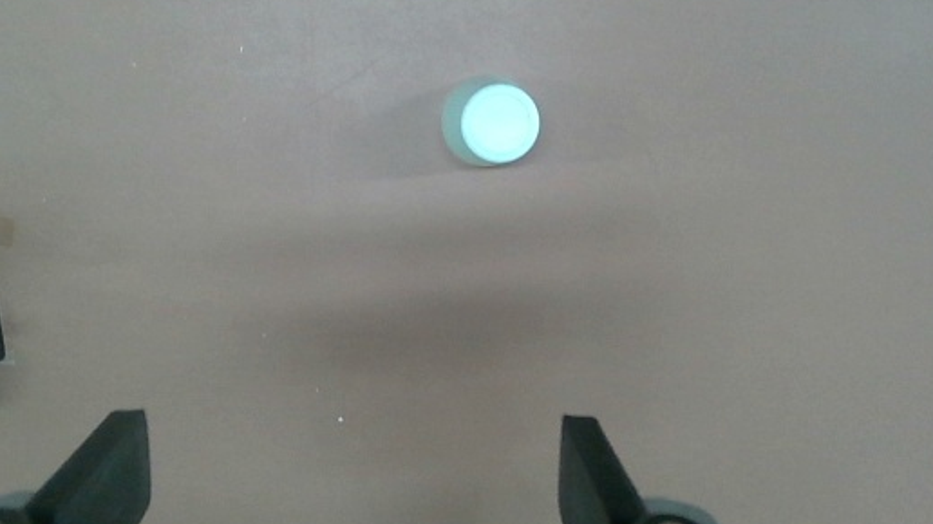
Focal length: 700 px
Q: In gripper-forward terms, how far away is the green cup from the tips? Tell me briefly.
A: Approx. 34.4 cm.
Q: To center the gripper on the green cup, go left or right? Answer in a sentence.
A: Pretty sure it's right.
